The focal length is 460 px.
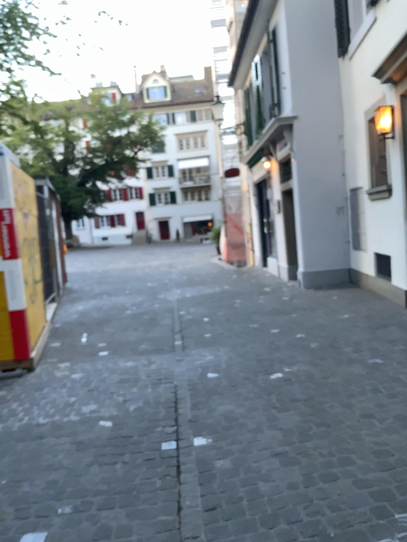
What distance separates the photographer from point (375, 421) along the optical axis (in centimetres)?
270

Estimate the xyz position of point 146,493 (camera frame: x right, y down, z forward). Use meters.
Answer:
(-0.28, 1.15, 2.30)

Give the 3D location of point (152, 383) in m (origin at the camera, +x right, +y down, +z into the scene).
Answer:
(-0.43, 1.01, 3.91)

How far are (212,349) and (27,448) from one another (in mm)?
2302

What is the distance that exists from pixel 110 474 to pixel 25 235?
306 centimetres

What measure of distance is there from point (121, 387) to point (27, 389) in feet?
2.75

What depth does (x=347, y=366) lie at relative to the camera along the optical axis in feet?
12.1

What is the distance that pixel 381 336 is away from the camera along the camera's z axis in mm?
4332

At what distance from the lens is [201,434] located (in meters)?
2.86

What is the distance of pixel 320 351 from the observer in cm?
413

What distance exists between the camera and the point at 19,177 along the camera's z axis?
4727mm

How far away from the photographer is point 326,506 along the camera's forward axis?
79.1 inches

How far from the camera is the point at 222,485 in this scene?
7.54ft

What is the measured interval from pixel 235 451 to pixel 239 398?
763 millimetres

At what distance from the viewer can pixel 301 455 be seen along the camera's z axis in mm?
2447

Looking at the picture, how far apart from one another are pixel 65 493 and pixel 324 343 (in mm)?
2768

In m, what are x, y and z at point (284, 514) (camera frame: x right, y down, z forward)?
(0.35, 1.09, 1.99)
